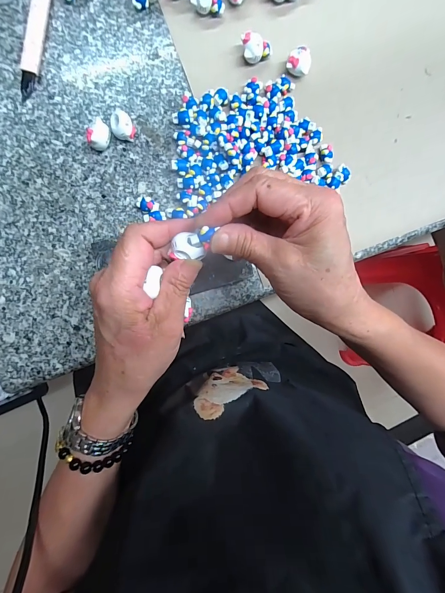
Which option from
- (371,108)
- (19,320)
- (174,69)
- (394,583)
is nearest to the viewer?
(394,583)

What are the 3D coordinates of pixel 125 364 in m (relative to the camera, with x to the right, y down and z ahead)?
(-0.064, 0.044, 0.188)

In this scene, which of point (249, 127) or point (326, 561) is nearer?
point (326, 561)

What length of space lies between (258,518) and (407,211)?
1.172 feet

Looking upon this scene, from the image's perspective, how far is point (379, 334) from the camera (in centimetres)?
19.8

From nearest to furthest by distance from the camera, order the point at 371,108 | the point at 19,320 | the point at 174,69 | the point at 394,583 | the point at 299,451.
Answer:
1. the point at 394,583
2. the point at 299,451
3. the point at 19,320
4. the point at 174,69
5. the point at 371,108

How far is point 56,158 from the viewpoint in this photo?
29.4cm

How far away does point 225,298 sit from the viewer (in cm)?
31.4

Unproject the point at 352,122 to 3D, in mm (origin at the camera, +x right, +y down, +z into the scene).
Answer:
(158, -211, 348)

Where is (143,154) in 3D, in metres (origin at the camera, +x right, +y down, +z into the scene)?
(-0.084, -0.151, 0.307)

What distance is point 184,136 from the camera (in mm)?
303

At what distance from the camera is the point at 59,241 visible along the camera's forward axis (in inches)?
11.48

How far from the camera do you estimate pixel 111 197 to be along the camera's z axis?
0.986 ft

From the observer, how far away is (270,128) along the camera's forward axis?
313mm

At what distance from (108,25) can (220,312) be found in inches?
12.94

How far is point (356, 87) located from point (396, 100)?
0.054 metres

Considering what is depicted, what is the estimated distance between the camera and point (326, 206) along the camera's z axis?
0.540 ft

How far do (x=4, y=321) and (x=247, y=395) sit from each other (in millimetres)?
245

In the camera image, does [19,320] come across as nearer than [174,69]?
Yes

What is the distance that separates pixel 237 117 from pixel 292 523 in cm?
35.0

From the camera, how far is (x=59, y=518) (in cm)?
22.2

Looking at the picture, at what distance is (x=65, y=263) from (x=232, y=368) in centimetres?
19.9

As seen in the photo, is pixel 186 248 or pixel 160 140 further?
pixel 160 140
